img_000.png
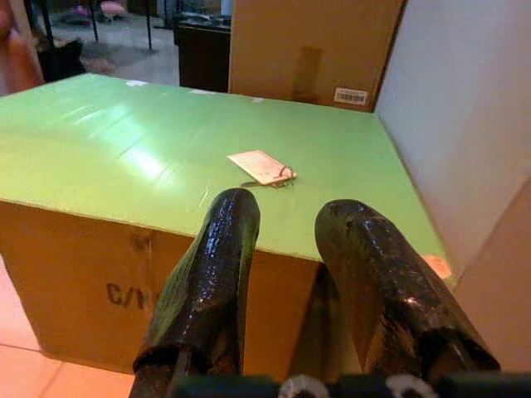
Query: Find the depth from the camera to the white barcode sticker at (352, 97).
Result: Somewhere near 28.4 inches.
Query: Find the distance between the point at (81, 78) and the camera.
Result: I'd say 28.1 inches.
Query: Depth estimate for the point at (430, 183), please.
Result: The camera is 16.3 inches from the point at (430, 183).
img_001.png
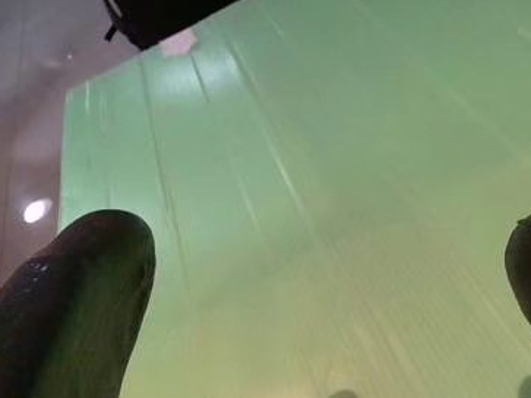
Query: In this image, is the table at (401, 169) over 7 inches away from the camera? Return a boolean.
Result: true
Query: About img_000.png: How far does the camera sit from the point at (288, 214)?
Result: Its depth is about 13.4 inches.
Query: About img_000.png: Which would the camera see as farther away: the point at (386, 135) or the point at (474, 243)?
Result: The point at (386, 135) is further.
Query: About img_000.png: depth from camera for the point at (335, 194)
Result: I'd say 15.2 inches.
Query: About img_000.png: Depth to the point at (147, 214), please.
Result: I'd say 12.4 inches.
